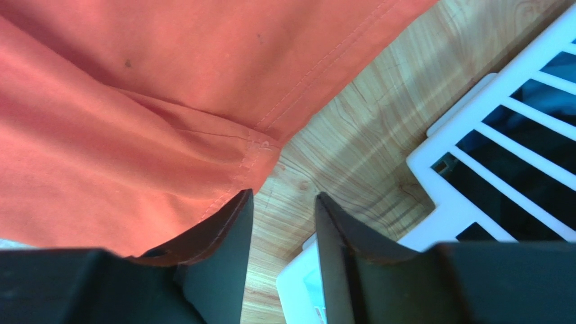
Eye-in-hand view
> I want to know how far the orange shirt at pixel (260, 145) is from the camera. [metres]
Roughly 0.167m.
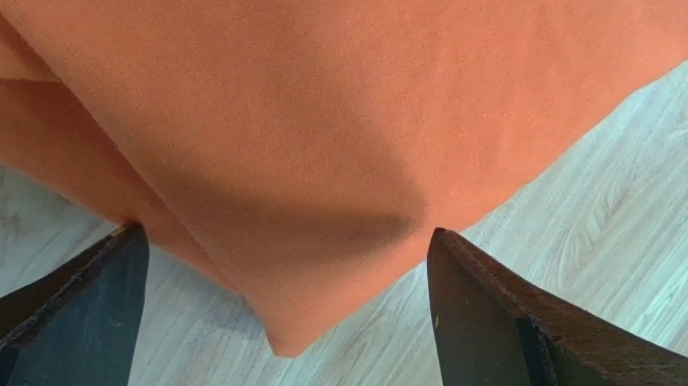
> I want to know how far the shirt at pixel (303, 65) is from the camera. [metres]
Roughly 0.120m.
